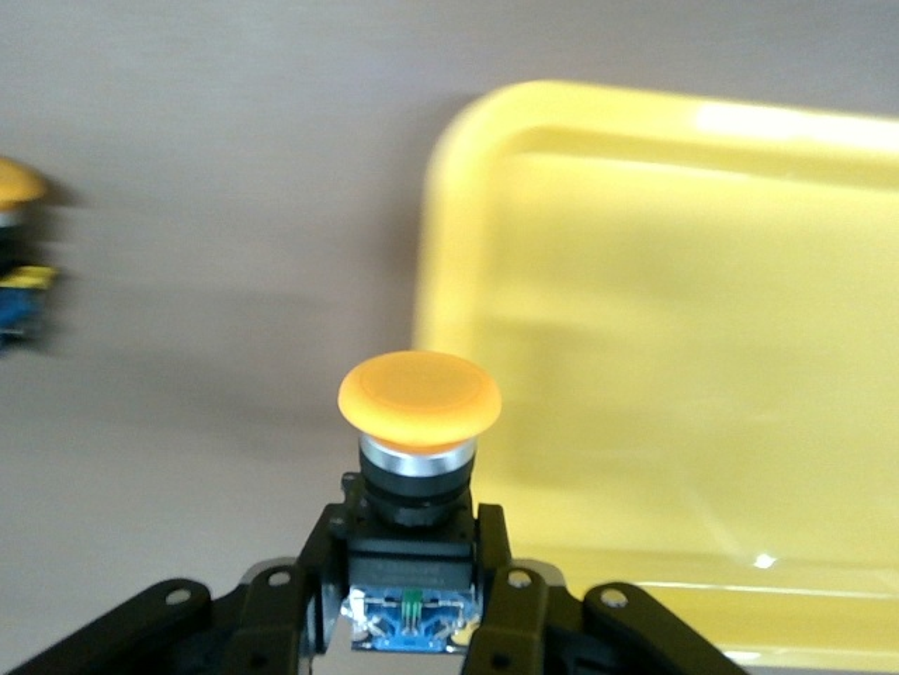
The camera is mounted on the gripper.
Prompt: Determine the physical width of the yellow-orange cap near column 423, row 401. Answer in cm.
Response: 3.7 cm

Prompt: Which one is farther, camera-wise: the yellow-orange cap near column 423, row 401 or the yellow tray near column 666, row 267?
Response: The yellow tray

